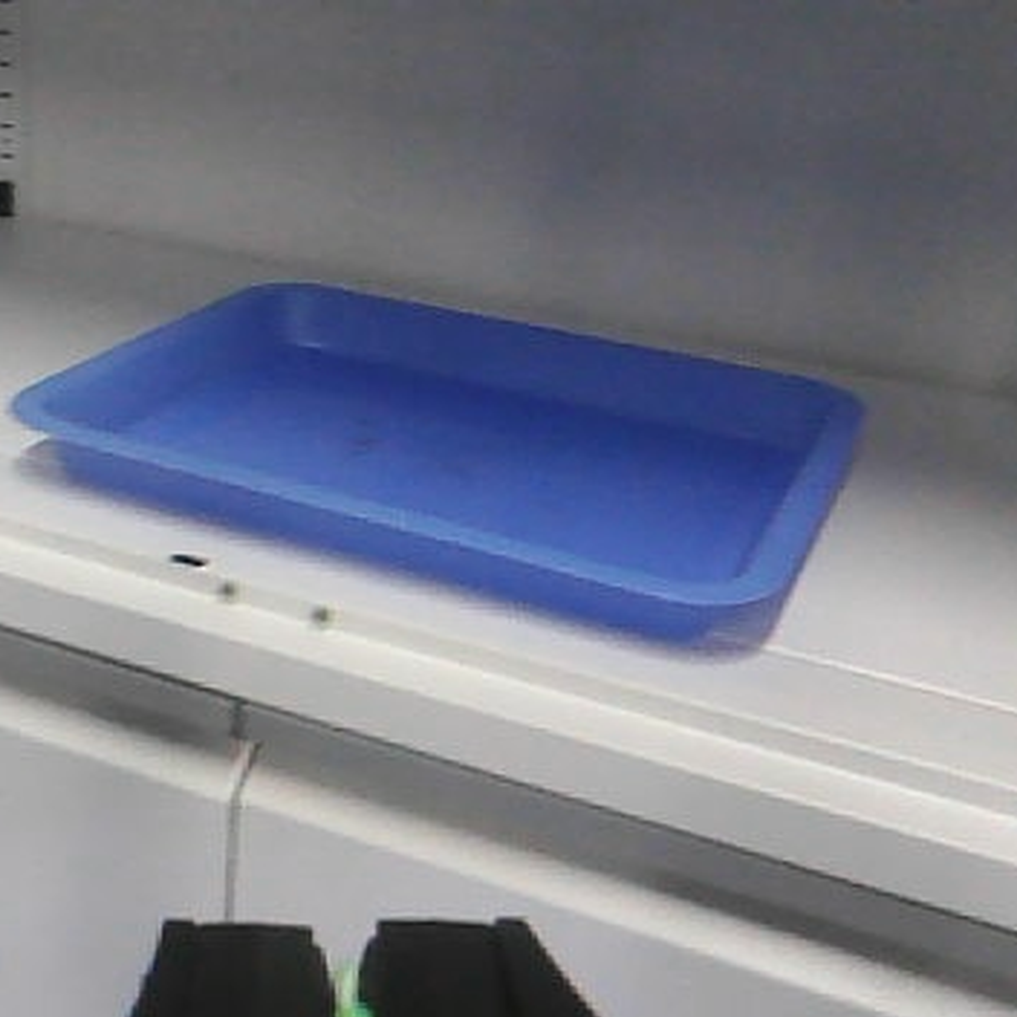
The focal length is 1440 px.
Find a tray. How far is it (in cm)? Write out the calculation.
Pixel: (637, 489)
Opposite edges: (52, 377), (818, 525)
Size in the image = √((818 - 52)² + (525 - 377)²) = 780 px
Physical size ≈ 32.2 cm
Depth = focal length · physical size / size in the image = 1440 · 32.2 / 780 = 59.4 cm
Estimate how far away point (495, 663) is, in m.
0.492
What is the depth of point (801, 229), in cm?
78.2
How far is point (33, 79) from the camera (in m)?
0.945
